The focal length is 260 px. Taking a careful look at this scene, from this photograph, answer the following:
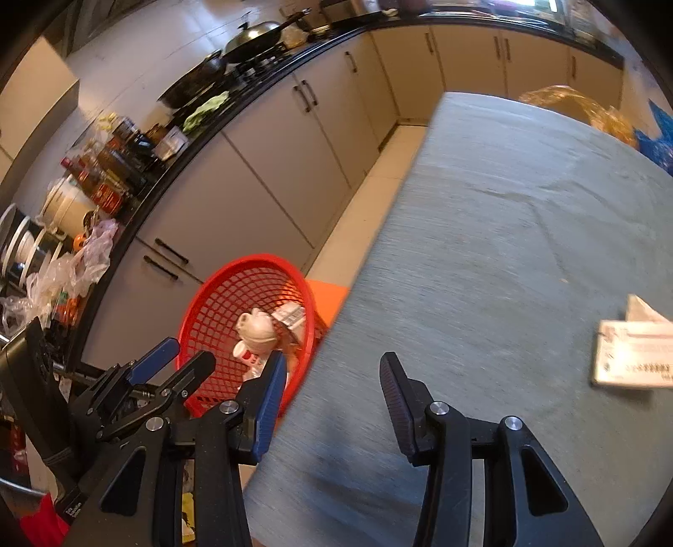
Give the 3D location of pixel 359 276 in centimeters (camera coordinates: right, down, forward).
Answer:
(2.6, -1.3, 24.1)

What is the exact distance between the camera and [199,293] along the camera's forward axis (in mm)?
316

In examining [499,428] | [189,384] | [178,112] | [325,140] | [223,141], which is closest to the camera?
[499,428]

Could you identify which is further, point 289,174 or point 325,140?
point 325,140

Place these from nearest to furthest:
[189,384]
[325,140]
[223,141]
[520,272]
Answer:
[189,384], [520,272], [223,141], [325,140]

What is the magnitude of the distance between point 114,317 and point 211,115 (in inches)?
26.17

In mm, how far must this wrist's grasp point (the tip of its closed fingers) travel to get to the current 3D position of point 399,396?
49

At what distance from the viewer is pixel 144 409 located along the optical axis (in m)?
0.112

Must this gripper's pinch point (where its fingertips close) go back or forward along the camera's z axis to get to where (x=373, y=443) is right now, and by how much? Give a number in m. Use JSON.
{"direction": "forward", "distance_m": 0.042}

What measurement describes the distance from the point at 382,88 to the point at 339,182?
2.360ft

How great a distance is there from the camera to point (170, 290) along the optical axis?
65.1cm

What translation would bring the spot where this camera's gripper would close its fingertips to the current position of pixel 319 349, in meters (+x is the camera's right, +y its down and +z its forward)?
(-0.011, 0.016, 0.093)

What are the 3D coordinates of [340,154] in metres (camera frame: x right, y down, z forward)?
(0.042, -0.636, 1.096)

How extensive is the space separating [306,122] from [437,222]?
0.885m

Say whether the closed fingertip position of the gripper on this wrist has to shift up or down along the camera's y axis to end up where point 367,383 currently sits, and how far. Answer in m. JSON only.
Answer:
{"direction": "down", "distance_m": 0.037}

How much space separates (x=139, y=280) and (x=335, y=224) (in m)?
0.939

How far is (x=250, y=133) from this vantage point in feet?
2.265

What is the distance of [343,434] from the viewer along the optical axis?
0.182 meters

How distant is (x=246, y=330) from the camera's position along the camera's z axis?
330 millimetres

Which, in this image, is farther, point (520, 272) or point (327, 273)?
point (327, 273)

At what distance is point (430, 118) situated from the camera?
130.8 centimetres

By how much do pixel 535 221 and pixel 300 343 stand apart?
30.0 centimetres

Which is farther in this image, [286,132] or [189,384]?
[286,132]

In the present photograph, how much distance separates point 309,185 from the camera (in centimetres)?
100.6

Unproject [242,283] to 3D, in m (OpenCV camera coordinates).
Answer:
(-0.121, -0.008, 0.341)

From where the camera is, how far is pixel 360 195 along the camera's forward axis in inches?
51.27

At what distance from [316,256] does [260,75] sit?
2.821 ft
